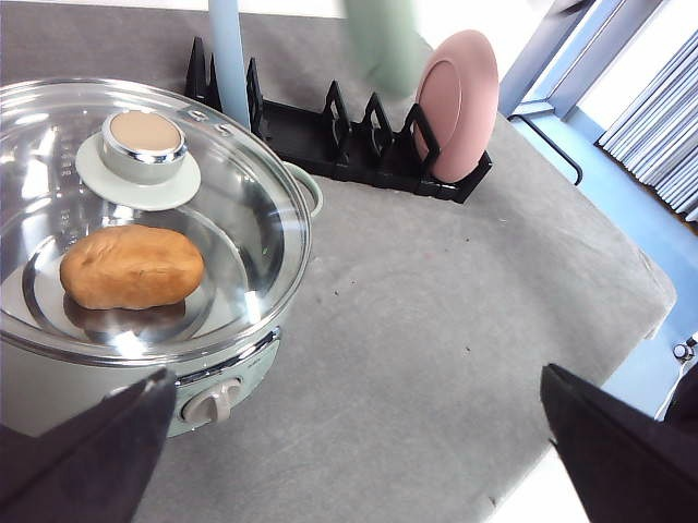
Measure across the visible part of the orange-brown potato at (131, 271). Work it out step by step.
Real size ≈ 6.1 cm
Opposite edges: (131, 224), (131, 308)
Size in the image = 308 - 224 = 84 px
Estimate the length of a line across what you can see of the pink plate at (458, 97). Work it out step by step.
Real size ≈ 19.4 cm
Opposite edges: (457, 32), (457, 181)
Size in the image = 181 - 32 = 149 px
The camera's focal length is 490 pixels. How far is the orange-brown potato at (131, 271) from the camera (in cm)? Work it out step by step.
Distance = focal length × real size / size in the image = 490 × 6.1 / 84 = 35.6 cm
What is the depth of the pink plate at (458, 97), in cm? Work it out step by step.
Distance = focal length × real size / size in the image = 490 × 19.4 / 149 = 63.8 cm
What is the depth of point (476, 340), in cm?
58.5
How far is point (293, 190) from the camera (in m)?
0.40
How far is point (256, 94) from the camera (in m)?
0.61
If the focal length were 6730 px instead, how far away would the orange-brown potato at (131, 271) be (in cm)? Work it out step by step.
Distance = focal length × real size / size in the image = 6730 × 6.1 / 84 = 488.7 cm
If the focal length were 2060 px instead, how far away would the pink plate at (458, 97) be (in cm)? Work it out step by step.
Distance = focal length × real size / size in the image = 2060 × 19.4 / 149 = 268.2 cm
